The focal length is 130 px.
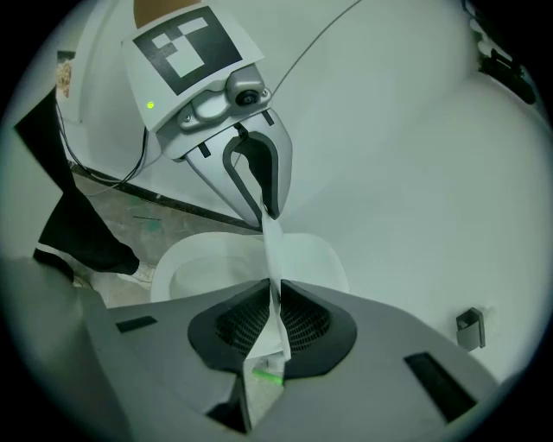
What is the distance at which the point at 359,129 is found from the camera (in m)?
0.541

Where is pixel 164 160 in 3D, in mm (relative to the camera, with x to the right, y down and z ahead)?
(-509, -265, 462)

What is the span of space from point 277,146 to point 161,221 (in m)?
0.819

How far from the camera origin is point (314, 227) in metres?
0.891

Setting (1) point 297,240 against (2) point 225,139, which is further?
(1) point 297,240

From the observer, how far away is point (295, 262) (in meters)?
0.491

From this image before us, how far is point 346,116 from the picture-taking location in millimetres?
487

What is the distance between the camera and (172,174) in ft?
1.744

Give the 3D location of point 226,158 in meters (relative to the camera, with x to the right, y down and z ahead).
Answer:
(-0.041, -0.050, 0.099)

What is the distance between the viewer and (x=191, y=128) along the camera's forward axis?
7.2 cm

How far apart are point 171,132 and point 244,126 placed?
0.058 metres

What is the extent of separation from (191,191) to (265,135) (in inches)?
28.08

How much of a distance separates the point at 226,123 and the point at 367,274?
0.801 meters

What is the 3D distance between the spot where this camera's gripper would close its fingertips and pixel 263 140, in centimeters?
12.5

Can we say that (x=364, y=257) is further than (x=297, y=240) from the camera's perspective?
Yes

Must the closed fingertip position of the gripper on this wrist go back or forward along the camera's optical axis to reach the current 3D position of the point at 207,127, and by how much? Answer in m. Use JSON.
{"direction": "back", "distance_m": 0.027}

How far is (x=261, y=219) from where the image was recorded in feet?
0.427

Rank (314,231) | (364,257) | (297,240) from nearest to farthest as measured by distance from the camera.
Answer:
(297,240) → (364,257) → (314,231)

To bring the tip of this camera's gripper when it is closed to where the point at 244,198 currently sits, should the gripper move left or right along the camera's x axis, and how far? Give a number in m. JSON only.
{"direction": "left", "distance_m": 0.022}

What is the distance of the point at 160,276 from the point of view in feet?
0.717

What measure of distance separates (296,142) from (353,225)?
55.5 cm

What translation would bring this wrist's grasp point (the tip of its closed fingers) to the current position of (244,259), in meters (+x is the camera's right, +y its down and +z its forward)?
(-0.094, 0.081, 0.300)

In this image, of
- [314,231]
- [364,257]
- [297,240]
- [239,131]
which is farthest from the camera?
[314,231]

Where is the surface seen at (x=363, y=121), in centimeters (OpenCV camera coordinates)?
(44.7, -49.6, 50.5)

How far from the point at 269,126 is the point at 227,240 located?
36.6 cm

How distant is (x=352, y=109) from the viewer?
0.453 m

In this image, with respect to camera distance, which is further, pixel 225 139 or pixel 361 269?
pixel 361 269
